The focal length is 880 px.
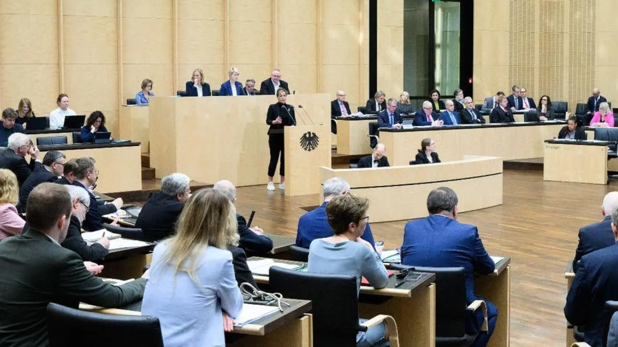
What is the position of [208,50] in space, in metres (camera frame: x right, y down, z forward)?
(-1.86, -2.28, 16.33)

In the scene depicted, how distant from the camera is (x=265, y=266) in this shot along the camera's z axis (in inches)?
188

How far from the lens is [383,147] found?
35.8 feet

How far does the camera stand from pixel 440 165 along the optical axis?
10947 millimetres

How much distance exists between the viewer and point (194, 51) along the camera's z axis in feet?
53.1

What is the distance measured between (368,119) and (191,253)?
42.6 ft

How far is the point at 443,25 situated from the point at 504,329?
1581 centimetres

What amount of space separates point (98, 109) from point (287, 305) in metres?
12.2

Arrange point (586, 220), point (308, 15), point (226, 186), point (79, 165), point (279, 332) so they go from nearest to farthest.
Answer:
point (279, 332)
point (226, 186)
point (79, 165)
point (586, 220)
point (308, 15)

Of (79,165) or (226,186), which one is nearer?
(226,186)

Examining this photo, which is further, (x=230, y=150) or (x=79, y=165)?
(x=230, y=150)

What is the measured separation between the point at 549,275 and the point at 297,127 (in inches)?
219

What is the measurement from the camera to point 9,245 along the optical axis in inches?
139

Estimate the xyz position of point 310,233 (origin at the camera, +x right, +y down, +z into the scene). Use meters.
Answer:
(0.01, 0.37, 5.41)

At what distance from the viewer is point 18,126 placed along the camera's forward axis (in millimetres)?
11418

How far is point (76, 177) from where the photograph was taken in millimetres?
6539

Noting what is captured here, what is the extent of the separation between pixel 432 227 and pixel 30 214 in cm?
235

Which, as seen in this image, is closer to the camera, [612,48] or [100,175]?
[100,175]

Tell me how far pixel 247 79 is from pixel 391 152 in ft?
10.1

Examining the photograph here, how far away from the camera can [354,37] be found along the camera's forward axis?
18.3 metres

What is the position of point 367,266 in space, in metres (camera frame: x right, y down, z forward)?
(0.28, 0.45, 4.20)

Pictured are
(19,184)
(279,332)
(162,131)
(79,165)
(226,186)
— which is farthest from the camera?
(162,131)

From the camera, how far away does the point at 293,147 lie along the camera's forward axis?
12.5 m
